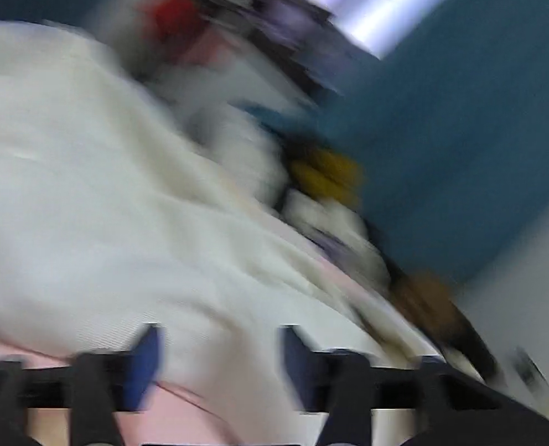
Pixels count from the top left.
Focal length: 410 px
What is the depth value of the spot at (506, 18)? [cm] Use a full sentence.
In this image, the depth of the spot at (506, 18) is roughly 159 centimetres.

Find the distance between the spot at (459, 186) and the camera. [cm] Use a full sentence.
The spot at (459, 186) has a depth from the camera of 195 centimetres.

How far is it from the spot at (336, 48) over to the spot at (134, 46)? [cm] Use a full sentence.
A string stretched from the spot at (336, 48) to the spot at (134, 46) would measure 95 centimetres.

From the camera's point of view, is the spot at (375, 80) more than 100 centimetres away? True or false?
true

